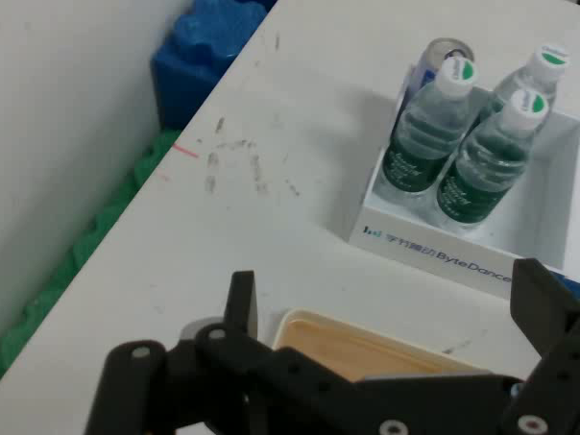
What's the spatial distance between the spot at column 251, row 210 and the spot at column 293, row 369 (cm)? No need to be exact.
50
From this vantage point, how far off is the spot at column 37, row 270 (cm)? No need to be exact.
75
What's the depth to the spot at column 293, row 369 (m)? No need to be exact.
0.12
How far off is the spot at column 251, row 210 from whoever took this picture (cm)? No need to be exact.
61
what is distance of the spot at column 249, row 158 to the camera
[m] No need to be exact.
0.64
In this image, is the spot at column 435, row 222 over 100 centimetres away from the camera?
No
